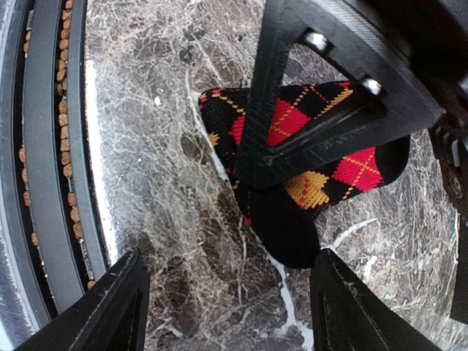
Measured against the claw, the argyle sock at pixel (280, 213) lies right.
Along the gripper's pointing direction, the argyle sock at pixel (280, 213) lies ahead of the fingertips by 3.0 centimetres.
